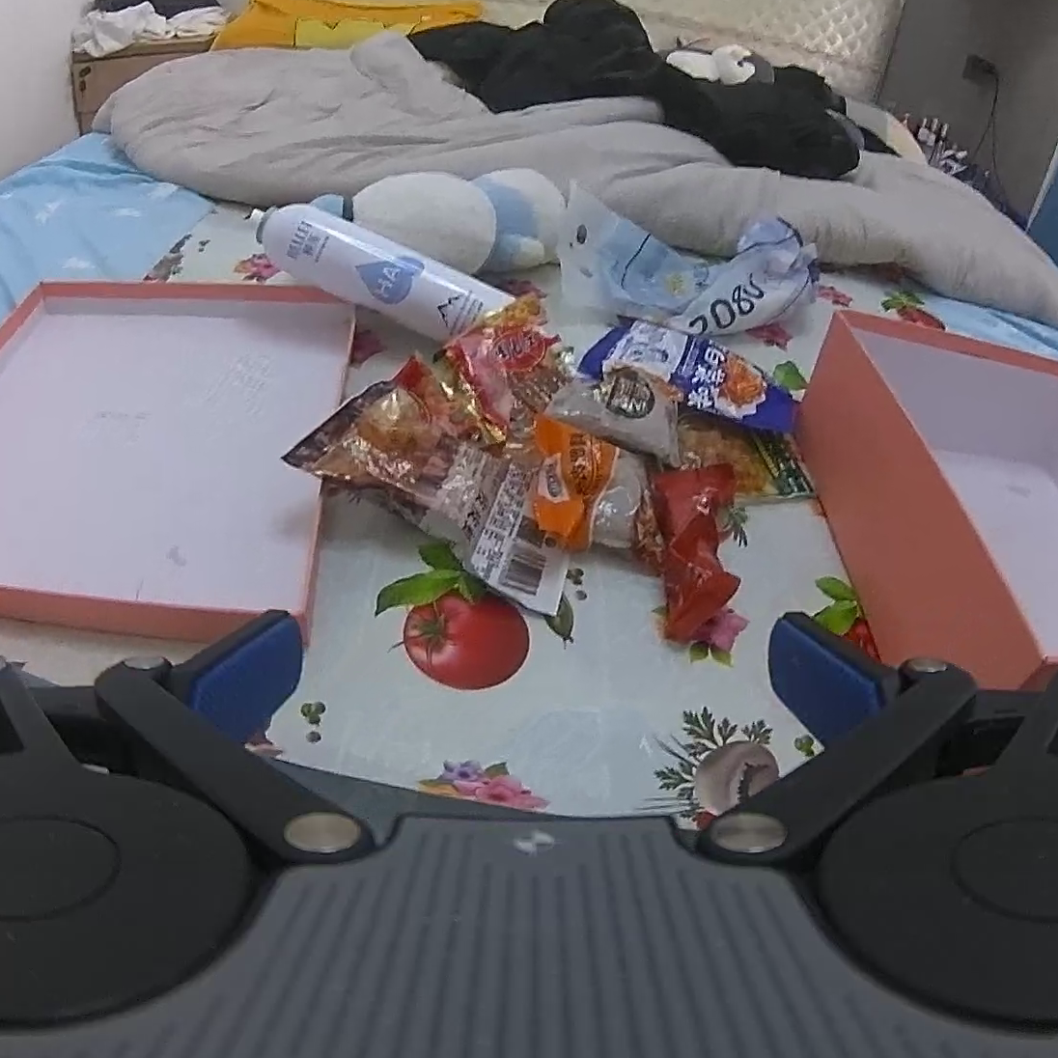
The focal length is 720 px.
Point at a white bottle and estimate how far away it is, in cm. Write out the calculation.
Location: (337, 256)
Endpoints: (365, 306), (394, 242)
Span in pixels = sqrt((394 - 365)^2 + (306 - 242)^2) = 70 px
Real span ≈ 5.6 cm
Distance = focal length * real span / span in pixels = 720 * 5.6 / 70 = 57.6 cm
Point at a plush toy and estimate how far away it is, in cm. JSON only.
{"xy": [487, 225], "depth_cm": 61.7}
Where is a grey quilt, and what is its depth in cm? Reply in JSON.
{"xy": [240, 125], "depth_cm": 88.9}
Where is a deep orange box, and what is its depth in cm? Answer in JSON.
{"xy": [1008, 517], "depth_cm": 53.0}
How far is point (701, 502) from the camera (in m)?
0.446
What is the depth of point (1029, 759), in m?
0.063
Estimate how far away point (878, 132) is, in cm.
153.6
